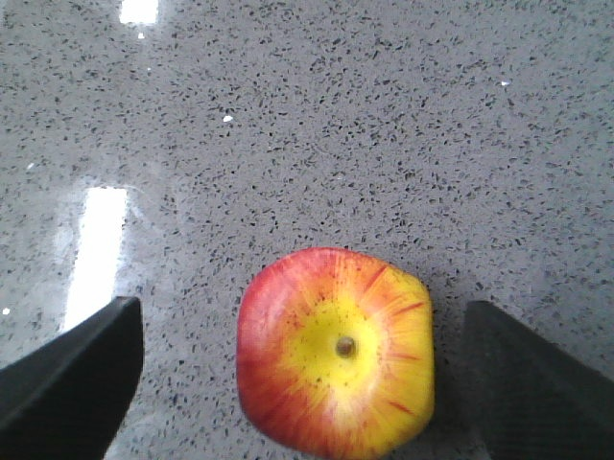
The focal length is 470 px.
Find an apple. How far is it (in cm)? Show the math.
Location: (336, 368)
Edge pixels: (237, 353), (433, 353)
Size in the image = 433 - 237 = 196 px
Physical size: about 5.9 cm
Distance = focal length * physical size / size in the image = 470 * 5.9 / 196 = 14.1 cm
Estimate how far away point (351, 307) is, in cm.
14.7
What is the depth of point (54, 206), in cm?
23.0
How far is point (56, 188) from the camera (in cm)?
23.2
